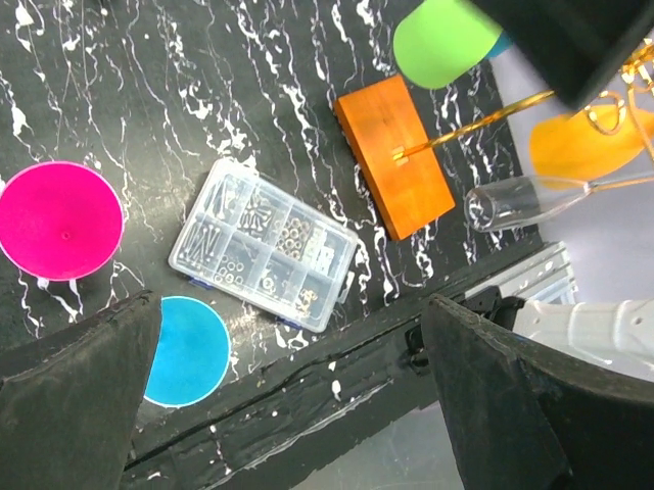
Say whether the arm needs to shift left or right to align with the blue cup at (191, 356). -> left
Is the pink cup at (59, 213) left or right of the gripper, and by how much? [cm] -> 20.1 cm left
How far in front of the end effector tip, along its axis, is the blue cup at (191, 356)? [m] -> 0.086 m
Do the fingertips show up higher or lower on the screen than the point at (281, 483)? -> higher
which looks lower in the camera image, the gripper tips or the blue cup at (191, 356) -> the blue cup at (191, 356)
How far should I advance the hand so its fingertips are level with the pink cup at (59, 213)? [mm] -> 183 mm
